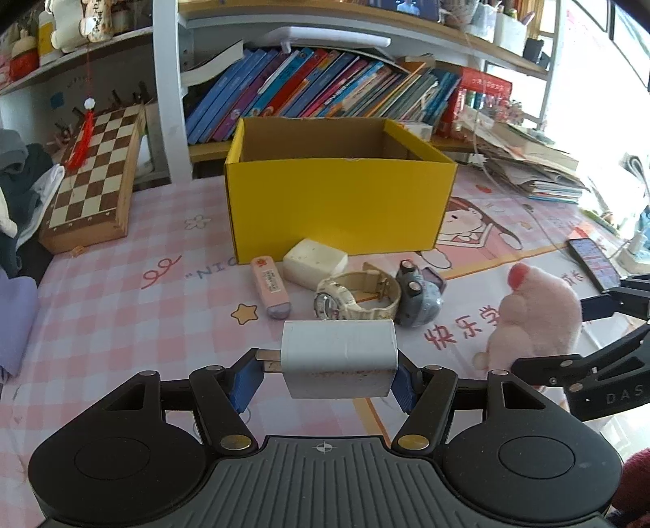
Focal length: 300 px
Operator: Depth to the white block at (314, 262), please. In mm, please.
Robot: about 287 millimetres
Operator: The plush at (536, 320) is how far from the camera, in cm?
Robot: about 17.1 centimetres
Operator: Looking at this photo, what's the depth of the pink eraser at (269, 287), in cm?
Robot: about 27.5 centimetres
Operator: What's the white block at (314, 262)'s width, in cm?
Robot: about 5.4 centimetres
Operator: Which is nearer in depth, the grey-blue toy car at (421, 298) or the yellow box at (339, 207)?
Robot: the grey-blue toy car
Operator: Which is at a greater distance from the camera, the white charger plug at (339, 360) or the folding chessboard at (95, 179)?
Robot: the folding chessboard
